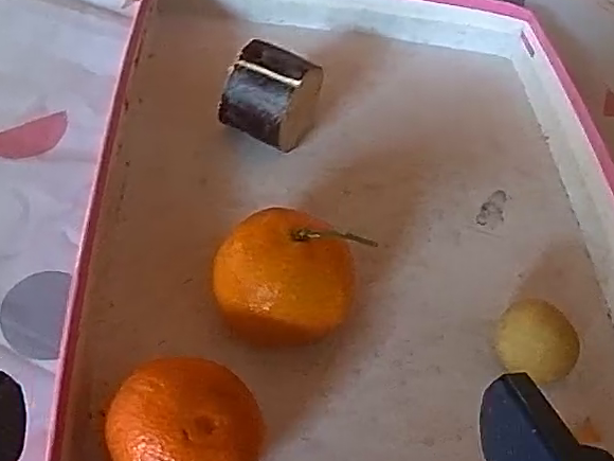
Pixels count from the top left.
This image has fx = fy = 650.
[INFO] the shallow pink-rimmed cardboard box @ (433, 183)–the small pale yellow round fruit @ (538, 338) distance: 8.4 centimetres
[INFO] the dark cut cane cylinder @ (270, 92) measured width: 3.8 centimetres
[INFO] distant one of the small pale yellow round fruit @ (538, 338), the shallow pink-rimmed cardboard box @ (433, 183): the shallow pink-rimmed cardboard box
